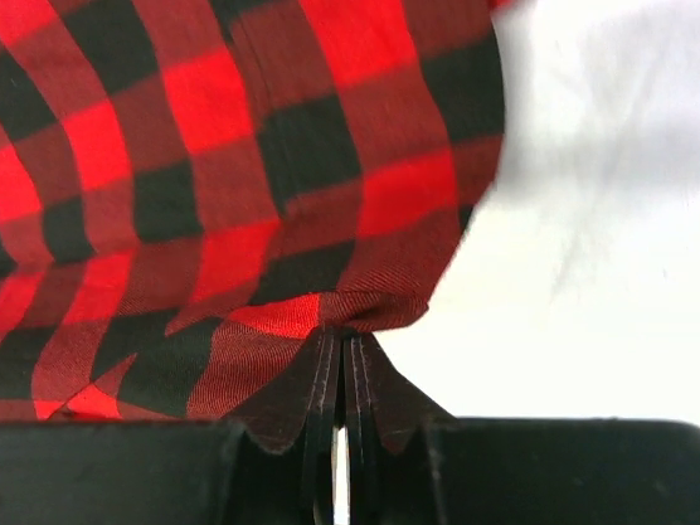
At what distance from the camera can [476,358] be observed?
251 millimetres

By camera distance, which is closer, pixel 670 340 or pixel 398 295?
pixel 398 295

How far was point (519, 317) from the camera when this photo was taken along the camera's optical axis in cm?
23.6

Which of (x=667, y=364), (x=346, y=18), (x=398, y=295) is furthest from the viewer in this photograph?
(x=667, y=364)

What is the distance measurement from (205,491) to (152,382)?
179mm

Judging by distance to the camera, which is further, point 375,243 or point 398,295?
point 375,243

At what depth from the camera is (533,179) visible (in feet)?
0.685

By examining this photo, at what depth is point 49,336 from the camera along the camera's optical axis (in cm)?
26.0

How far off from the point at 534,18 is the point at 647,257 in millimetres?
108

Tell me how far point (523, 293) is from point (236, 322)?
0.131 metres

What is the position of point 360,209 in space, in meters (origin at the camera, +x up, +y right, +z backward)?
(0.022, 0.004, -0.212)

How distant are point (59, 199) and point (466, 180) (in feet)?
0.748

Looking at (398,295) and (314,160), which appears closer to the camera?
(398,295)

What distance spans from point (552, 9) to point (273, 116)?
0.384 ft

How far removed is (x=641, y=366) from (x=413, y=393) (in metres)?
0.187

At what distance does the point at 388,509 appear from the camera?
0.054 meters

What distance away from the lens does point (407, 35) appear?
190 millimetres

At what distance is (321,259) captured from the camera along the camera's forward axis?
0.667ft

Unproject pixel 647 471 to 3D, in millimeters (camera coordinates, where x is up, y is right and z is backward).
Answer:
(-13, 19, -31)

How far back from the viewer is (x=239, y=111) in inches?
8.80

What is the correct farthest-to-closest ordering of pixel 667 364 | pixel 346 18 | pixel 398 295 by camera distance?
pixel 667 364 → pixel 346 18 → pixel 398 295

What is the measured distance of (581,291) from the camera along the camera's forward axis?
0.730ft

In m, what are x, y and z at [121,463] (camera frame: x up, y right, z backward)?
(-0.013, -0.015, -0.031)
